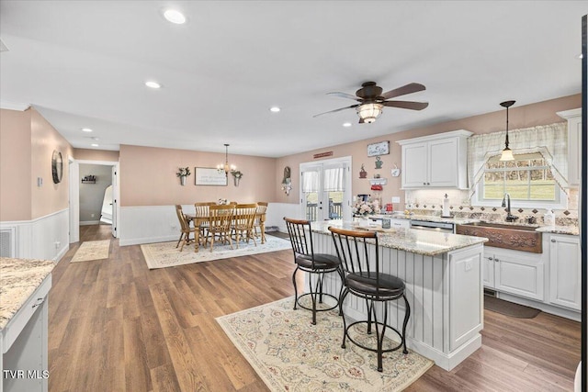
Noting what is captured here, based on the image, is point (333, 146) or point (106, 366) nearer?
point (106, 366)

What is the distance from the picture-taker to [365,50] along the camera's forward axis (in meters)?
2.22

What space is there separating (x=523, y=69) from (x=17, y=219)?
241 inches

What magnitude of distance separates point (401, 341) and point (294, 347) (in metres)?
0.90

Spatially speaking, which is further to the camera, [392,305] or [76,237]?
[76,237]

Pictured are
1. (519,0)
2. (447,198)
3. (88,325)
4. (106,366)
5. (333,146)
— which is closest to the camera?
(519,0)

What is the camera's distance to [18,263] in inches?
62.4

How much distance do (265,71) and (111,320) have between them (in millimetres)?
2899

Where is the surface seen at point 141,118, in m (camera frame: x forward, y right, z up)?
(4.16, -2.37, 1.19)

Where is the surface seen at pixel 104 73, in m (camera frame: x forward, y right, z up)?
(2.61, -1.84, 1.19)

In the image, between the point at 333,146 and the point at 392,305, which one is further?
the point at 333,146

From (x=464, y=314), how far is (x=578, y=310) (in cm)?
159

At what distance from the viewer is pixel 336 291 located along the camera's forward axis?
2973mm

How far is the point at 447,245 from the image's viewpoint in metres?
2.02

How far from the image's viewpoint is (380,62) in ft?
7.94

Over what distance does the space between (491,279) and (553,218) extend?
0.97 meters

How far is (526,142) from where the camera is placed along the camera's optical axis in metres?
3.46

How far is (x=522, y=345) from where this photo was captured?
226 centimetres

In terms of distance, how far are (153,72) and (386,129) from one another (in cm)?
383

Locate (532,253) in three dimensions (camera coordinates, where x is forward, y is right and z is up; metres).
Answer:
(2.94, 2.60, -0.63)

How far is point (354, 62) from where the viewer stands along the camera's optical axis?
242cm

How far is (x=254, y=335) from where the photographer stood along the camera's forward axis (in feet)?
7.96

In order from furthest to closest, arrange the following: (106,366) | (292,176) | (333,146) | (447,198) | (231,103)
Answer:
1. (292,176)
2. (333,146)
3. (447,198)
4. (231,103)
5. (106,366)
